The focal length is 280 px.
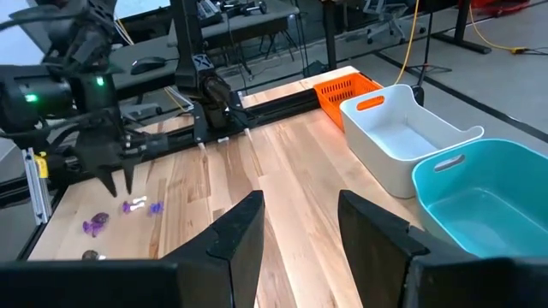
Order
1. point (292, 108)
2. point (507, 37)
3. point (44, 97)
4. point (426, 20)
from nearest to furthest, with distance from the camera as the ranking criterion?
point (44, 97) < point (292, 108) < point (507, 37) < point (426, 20)

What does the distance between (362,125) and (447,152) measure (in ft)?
0.642

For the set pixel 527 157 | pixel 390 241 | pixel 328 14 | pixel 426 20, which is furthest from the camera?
pixel 426 20

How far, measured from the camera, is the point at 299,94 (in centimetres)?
69.9

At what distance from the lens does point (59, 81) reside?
1.219 ft

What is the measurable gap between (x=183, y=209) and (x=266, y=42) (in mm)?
3386

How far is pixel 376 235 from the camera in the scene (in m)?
0.073

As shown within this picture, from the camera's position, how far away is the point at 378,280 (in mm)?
72

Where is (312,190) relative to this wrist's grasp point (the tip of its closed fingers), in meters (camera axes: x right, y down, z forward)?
(0.044, 0.042, 0.347)

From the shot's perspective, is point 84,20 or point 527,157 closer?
point 527,157

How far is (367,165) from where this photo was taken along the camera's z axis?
0.463 metres

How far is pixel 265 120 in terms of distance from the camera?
651 mm

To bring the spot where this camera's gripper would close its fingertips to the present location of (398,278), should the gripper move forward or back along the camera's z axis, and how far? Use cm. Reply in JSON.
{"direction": "back", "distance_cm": 4.7}

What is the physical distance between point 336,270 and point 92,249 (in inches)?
15.33

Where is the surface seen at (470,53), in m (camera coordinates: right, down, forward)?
(1.843, -0.967, 2.641)

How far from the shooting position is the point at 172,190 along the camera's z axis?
0.525 m

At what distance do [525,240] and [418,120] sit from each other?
0.244 metres

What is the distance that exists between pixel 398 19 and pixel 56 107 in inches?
147.59

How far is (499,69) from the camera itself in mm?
2303

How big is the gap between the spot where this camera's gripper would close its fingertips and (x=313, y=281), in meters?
0.267

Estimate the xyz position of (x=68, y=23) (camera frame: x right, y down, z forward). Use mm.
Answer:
(-281, -173, 364)

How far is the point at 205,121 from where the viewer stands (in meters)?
0.670

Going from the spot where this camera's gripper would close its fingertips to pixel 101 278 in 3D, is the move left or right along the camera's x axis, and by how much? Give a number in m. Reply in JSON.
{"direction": "left", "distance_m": 0.033}

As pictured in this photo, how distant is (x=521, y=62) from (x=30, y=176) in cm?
321.0

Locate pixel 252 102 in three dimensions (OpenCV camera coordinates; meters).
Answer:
(-0.074, -0.140, 0.756)

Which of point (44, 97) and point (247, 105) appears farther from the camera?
point (247, 105)
